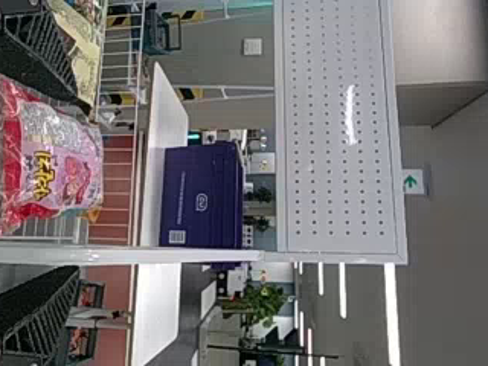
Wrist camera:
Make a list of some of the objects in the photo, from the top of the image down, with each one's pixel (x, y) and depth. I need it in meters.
- green exit sign: [414, 180]; 2.929 m
- white perforated metal panel: [339, 185]; 0.518 m
- dark purple box: [202, 200]; 1.395 m

